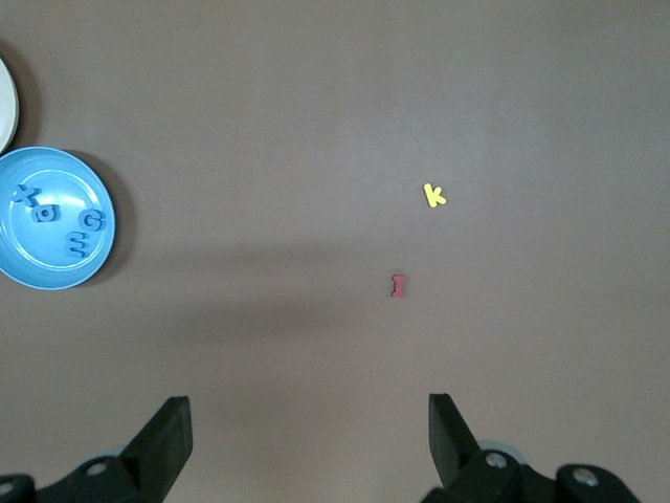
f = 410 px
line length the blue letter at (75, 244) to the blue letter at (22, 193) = 10.2 cm
